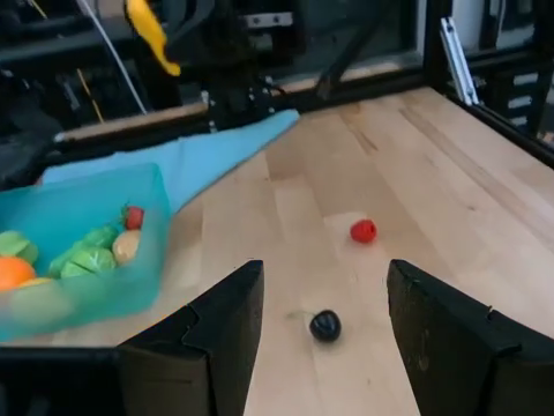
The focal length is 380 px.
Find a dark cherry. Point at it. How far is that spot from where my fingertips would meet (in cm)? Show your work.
Where the fingertips would meet: pixel (328, 277), depth ≈ 11.0 cm
Dark cherry: pixel (326, 327), depth ≈ 29.0 cm
Ahead = object depth − fingertip depth = 29.0 − 11.0 = 18.0 cm
Right of the fingertips ≈ 1.5 cm
Down from the fingertips ≈ 7.1 cm
Straight-line distance = √(ahead² + right² + down²) = √(18.0² + 1.5² + 7.1²) = 19.4 cm
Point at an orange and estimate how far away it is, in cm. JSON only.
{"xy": [2, 273], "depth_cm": 35.7}
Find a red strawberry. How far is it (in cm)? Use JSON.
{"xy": [133, 214], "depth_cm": 43.2}
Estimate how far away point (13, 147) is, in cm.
305.8
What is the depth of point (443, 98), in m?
0.632
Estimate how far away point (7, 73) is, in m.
0.887
